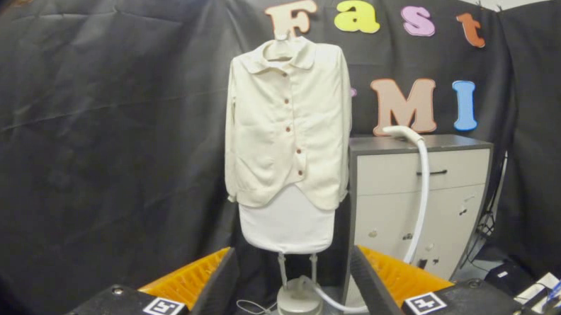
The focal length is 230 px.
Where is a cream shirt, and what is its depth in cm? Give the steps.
Pixel: (288, 100)
Edges: (226, 119), (351, 125)
Size in the image = √((351 - 226)² + (125 - 119)²) = 125 px
Physical size ≈ 42.0 cm
Depth = focal length · physical size / size in the image = 230 · 42.0 / 125 = 77.3 cm
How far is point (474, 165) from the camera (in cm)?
64.1
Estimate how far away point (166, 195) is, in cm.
72.5
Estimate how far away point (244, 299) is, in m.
1.07
